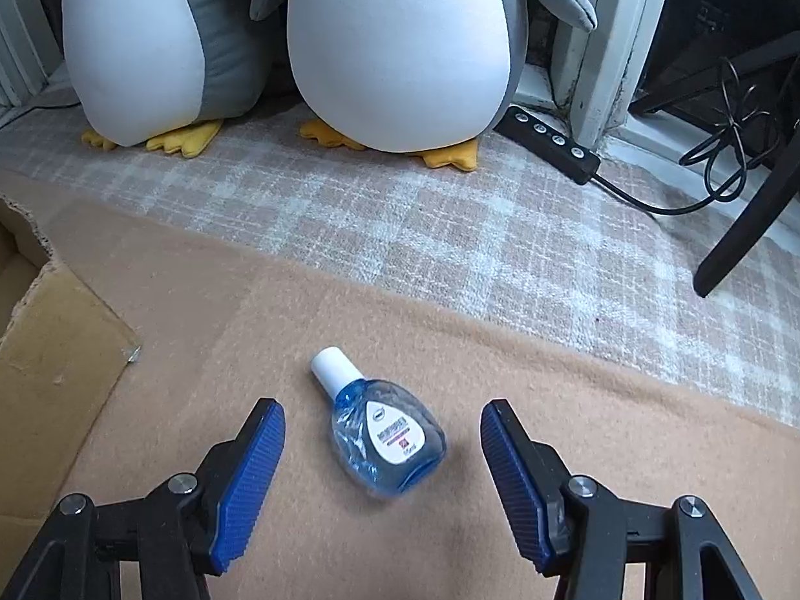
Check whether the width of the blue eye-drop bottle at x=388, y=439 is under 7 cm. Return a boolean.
True
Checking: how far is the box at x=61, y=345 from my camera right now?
10.8 cm.
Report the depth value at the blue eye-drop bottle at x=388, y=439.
11.9 cm.
